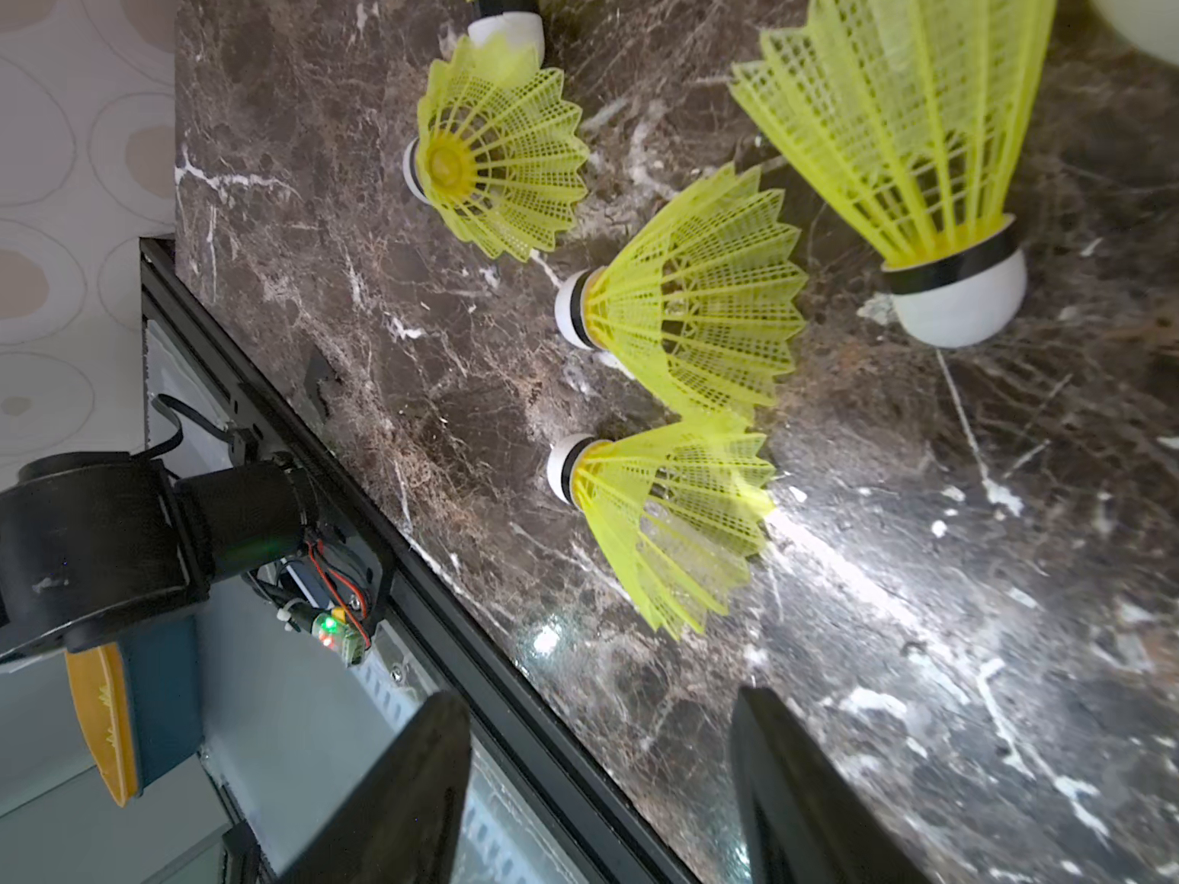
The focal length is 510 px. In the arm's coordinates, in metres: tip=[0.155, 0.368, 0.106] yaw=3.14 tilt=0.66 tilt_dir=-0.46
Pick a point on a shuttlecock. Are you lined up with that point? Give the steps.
Shuttlecock: at (890, 94)
Where the gripper would land if lowered straight down: (770, 538)
Offset right in the image ≈ 0.031 m
Offset up in the image ≈ 0.107 m
Image right, in the arm's axes = (cos(yaw), sin(yaw)) = (cos(3.14), sin(3.14)) = (-1.000, 0.002)
Image up, in the arm's axes = (-sin(yaw), cos(yaw)) = (-0.002, -1.000)
Move = offset right × image right + offset up × image up = 0.031 × (-1.000, 0.002) + 0.107 × (-0.002, -1.000) = (-0.031, -0.107) m
New position = tip + move = (0.155, 0.368) + (-0.031, -0.107) = (0.124, 0.261) m
Distance to move = √((-0.031)² + (-0.107)²) = 0.111 m
Lined up (within 0.02 m)? 0.111 ≥ 0.02, so no
